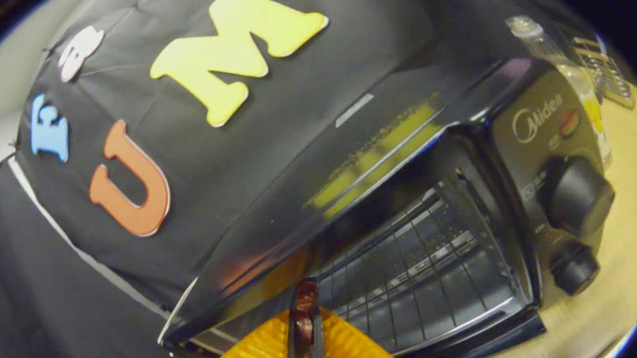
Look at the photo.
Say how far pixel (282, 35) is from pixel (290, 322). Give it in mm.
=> about 531 mm
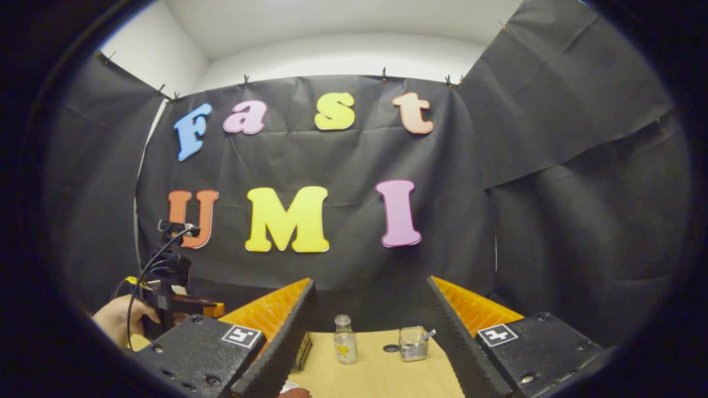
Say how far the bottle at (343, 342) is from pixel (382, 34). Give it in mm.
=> about 2788 mm
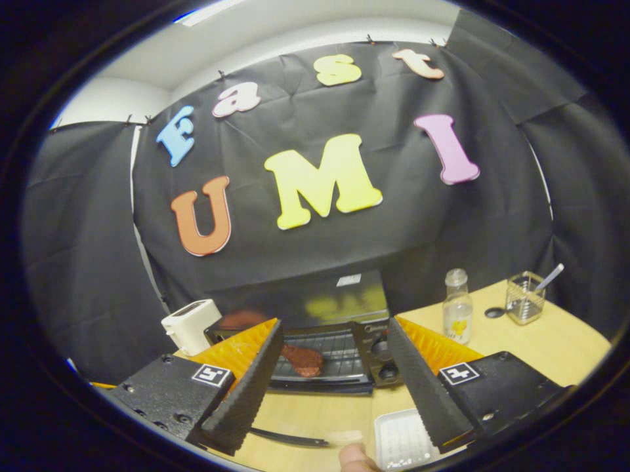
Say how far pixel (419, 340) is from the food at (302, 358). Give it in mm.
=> about 346 mm
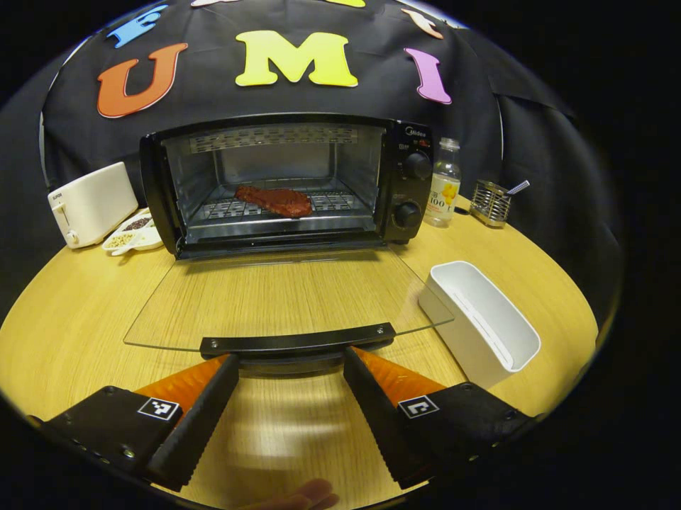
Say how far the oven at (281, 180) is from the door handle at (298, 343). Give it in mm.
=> about 375 mm
